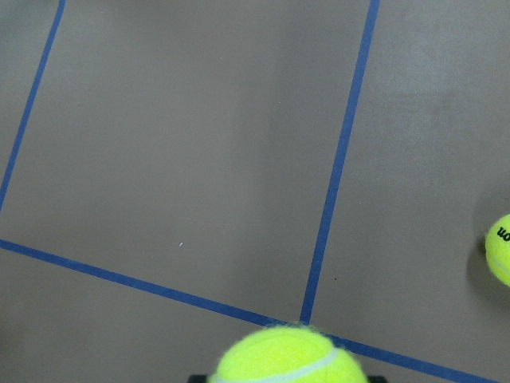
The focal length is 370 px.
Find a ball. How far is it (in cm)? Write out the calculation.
Position in the image: (498, 235)
Edge pixels: (497, 221), (497, 278)
Apparent size = 278 - 221 = 57 px
True size ≈ 4.7 cm
Distance from the camera = focal length · true size / apparent size = 370 · 4.7 / 57 = 30.5 cm
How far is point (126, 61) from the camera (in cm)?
45.4
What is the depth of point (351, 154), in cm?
37.8
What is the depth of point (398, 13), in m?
0.392
